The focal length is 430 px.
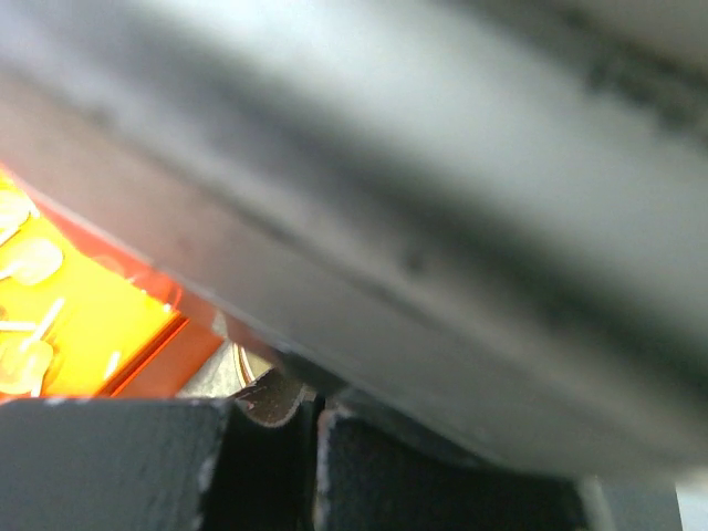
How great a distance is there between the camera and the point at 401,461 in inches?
1.21

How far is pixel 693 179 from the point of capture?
38mm

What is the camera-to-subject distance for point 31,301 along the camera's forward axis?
19.5 centimetres

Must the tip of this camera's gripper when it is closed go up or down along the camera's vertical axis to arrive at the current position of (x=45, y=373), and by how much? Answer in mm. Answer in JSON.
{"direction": "down", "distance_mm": 27}

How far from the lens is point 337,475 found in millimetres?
31

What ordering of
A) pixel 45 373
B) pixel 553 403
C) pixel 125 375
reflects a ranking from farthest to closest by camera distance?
pixel 45 373 > pixel 125 375 > pixel 553 403

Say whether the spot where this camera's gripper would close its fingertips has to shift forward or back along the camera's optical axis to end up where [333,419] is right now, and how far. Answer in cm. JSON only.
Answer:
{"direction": "back", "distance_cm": 11.3}

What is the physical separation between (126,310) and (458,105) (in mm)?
208

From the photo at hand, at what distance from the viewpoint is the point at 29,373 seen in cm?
17.8

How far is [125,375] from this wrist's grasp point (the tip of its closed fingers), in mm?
79

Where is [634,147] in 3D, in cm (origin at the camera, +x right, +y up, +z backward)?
(2.6, 1.1, -3.9)

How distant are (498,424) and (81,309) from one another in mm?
216

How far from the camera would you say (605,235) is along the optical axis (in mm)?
36

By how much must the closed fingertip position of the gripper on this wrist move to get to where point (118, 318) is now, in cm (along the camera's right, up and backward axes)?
(-10.4, -0.6, -5.3)

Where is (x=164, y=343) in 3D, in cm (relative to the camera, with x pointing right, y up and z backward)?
(-7.4, -2.9, -16.9)

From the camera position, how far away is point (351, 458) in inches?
1.22

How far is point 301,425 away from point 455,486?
17 mm

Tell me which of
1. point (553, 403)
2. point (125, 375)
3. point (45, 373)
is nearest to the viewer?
point (553, 403)

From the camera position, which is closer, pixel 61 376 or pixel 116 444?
pixel 116 444

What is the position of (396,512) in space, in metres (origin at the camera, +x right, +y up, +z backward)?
(0.003, -0.016, -0.029)

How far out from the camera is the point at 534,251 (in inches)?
1.40

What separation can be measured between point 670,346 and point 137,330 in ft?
0.70

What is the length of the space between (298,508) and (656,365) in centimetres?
6.2

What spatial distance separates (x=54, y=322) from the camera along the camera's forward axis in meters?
0.19

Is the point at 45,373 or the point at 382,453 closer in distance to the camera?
the point at 382,453
